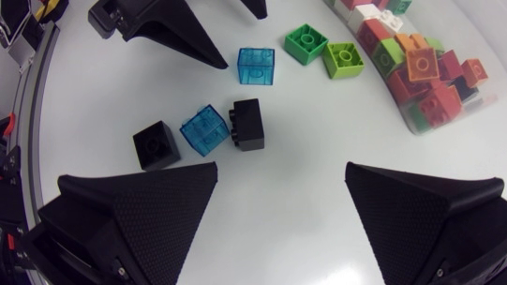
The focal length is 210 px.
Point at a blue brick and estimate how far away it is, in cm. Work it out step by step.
Position in the image: (257, 66)
Opposite edges: (237, 66), (274, 66)
Size in the image = 274 - 237 = 37 px
Physical size ~ 3.1 cm
Depth = focal length * physical size / size in the image = 210 * 3.1 / 37 = 17.6 cm
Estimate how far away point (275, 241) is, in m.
0.147
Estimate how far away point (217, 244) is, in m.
0.141
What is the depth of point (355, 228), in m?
0.155
